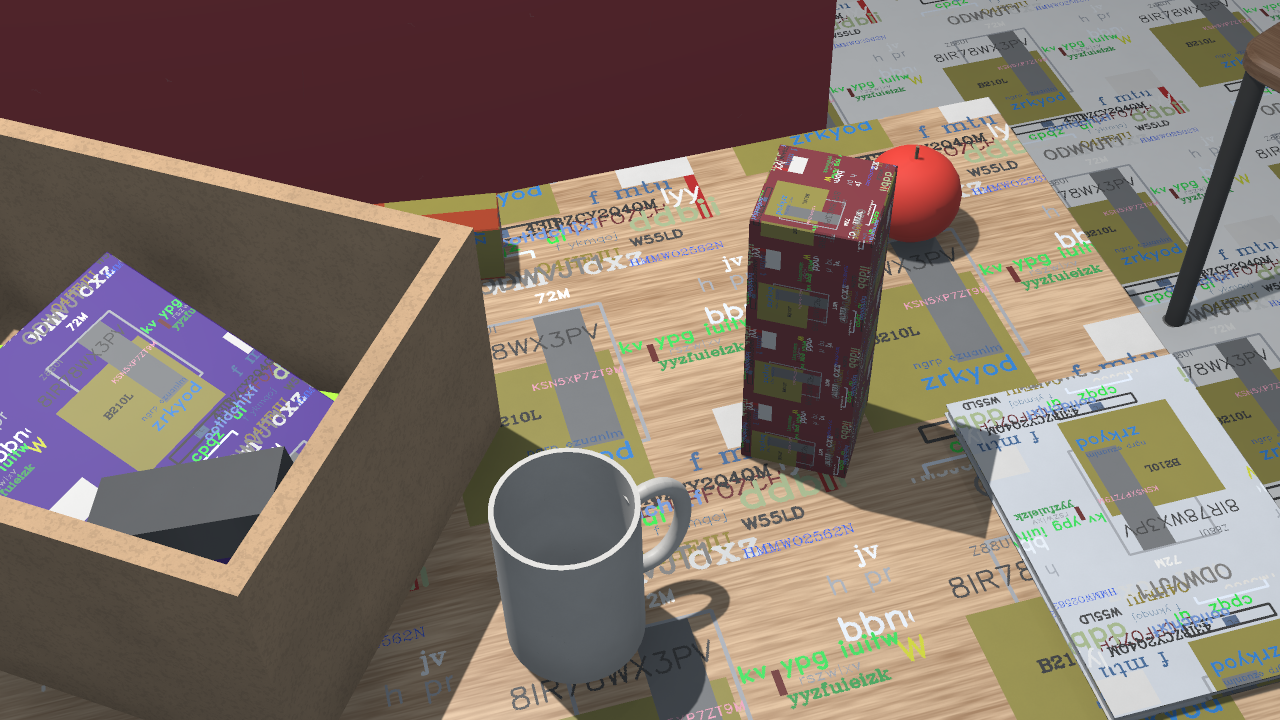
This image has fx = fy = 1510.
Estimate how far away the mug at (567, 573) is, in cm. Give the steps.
Real size ≈ 13.1 cm
Edges: (534, 672), (608, 457)
Apparent size = √((608 - 534)² + (672 - 457)²) = 227 px
Depth = focal length · real size / apparent size = 1510 · 13.1 / 227 = 87.1 cm
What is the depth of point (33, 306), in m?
1.043
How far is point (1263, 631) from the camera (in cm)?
84.4
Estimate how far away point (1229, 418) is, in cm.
202.8
